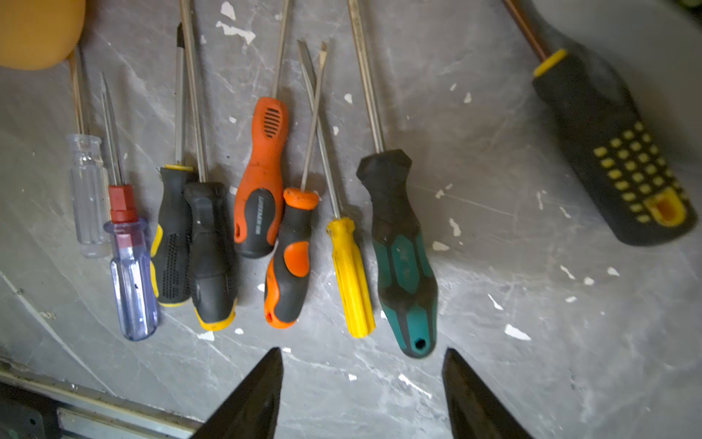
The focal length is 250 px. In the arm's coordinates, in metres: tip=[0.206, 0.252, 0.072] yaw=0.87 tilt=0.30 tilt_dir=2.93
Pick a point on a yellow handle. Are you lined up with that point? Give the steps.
Yellow handle: at (351, 274)
Where the gripper would land: (368, 285)
Error right in the picture ≈ -0.010 m
Error up in the picture ≈ 0.007 m
Picture right, in the arm's axes = (cos(yaw), sin(yaw)) = (cos(0.87), sin(0.87)) = (0.645, 0.764)
Picture up, in the arm's axes = (-sin(yaw), cos(yaw)) = (-0.764, 0.645)
Move = error right * picture right + error up * picture up = -0.010 * (0.645, 0.764) + 0.007 * (-0.764, 0.645) = (-0.012, -0.003) m
New position = tip + move = (0.206, 0.252) + (-0.012, -0.003) = (0.194, 0.249) m
Length of the move = sqrt((-0.012)^2 + (-0.003)^2) = 0.012 m
Lined up (within 0.02 m)? 0.012 < 0.02, so yes
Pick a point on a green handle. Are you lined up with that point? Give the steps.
Green handle: at (404, 274)
Where the gripper would land: (368, 285)
Error right in the picture ≈ 0.020 m
Error up in the picture ≈ 0.017 m
Picture right, in the arm's axes = (cos(yaw), sin(yaw)) = (cos(0.87), sin(0.87)) = (0.645, 0.764)
Picture up, in the arm's axes = (-sin(yaw), cos(yaw)) = (-0.764, 0.645)
Move = error right * picture right + error up * picture up = 0.020 * (0.645, 0.764) + 0.017 * (-0.764, 0.645) = (0.000, 0.026) m
New position = tip + move = (0.206, 0.252) + (0.000, 0.026) = (0.206, 0.278) m
Length of the move = sqrt(0.000^2 + 0.026^2) = 0.026 m
Lined up (within 0.02 m)? 0.026 >= 0.02, so no
